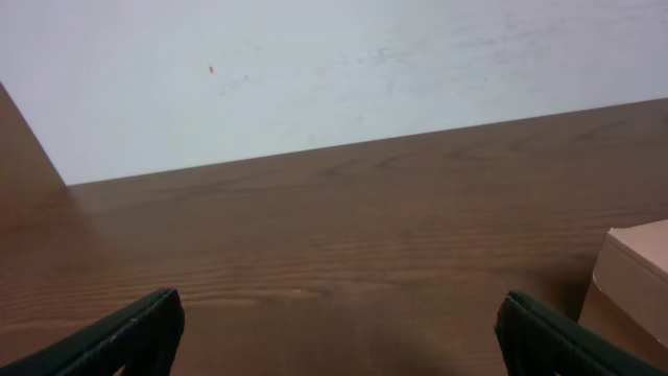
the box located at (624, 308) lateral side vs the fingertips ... Right.
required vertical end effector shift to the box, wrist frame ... Down by 7.6 cm.
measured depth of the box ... 19.4 cm.
